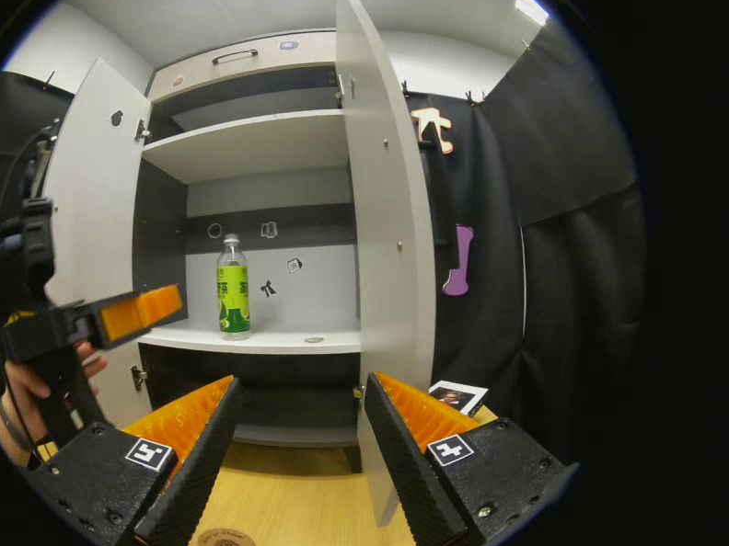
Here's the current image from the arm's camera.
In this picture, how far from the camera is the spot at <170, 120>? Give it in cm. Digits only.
46.6
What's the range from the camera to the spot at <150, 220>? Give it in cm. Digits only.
47.3
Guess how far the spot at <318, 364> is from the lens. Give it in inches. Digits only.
26.5
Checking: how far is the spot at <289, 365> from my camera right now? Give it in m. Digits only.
0.666
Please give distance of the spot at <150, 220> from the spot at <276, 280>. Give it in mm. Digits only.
359
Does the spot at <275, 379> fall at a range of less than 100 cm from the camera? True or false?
true
